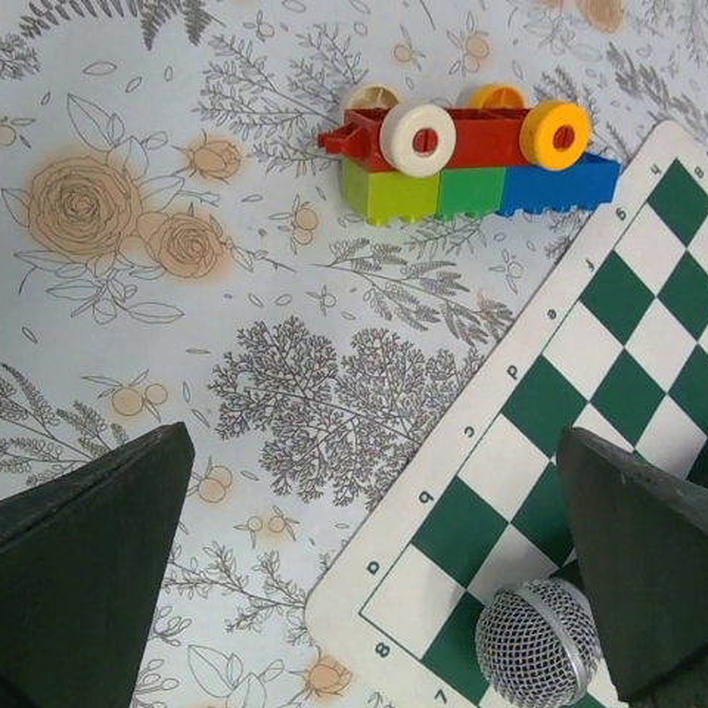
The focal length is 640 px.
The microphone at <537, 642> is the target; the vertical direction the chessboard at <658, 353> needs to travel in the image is down.
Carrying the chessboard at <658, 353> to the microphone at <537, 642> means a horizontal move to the left in the frame.
